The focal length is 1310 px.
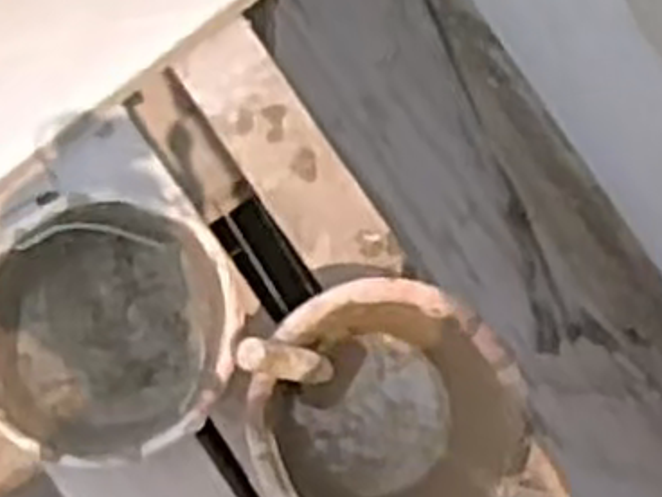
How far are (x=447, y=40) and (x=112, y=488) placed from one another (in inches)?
26.79

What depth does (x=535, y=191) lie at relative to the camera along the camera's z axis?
5.637ft

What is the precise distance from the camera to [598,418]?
2499 millimetres

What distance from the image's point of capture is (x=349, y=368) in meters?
1.309

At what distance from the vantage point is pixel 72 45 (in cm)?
133.8

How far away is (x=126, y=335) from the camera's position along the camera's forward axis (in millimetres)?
1335

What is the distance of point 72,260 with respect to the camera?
1.302 m

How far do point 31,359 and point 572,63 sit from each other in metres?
0.597

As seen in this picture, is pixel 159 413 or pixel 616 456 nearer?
pixel 159 413

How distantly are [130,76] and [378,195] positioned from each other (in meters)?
1.646

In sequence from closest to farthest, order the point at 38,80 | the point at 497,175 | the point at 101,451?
the point at 101,451 → the point at 38,80 → the point at 497,175

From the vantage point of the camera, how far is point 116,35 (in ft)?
4.405

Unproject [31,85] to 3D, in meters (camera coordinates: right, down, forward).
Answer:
(-0.310, -0.169, 1.332)

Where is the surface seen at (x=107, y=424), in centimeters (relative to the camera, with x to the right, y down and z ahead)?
(-21.1, 16.6, 122.4)

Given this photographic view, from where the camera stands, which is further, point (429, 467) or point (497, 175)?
point (497, 175)

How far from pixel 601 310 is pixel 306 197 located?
20.43 inches

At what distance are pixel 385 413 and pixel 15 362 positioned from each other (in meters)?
0.386

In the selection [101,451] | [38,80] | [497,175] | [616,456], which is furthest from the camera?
[616,456]

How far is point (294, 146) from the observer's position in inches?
56.32

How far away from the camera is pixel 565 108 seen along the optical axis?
1.367m

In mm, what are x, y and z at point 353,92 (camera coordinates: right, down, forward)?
(41, -300, 2550)

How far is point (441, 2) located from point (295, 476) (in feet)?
2.031

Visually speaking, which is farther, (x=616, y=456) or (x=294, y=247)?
(x=616, y=456)
